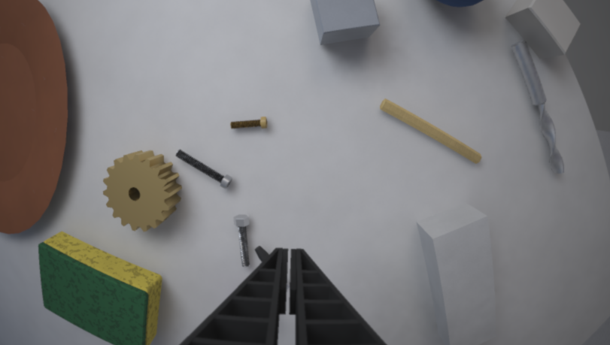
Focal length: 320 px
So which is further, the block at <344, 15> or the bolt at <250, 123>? The bolt
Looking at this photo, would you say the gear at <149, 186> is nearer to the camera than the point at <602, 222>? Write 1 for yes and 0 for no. 1
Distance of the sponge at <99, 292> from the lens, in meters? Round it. Around 0.19m
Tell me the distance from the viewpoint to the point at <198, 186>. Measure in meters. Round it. Around 0.21m
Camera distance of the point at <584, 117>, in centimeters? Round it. Around 20cm
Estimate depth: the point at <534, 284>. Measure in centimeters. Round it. Around 23cm
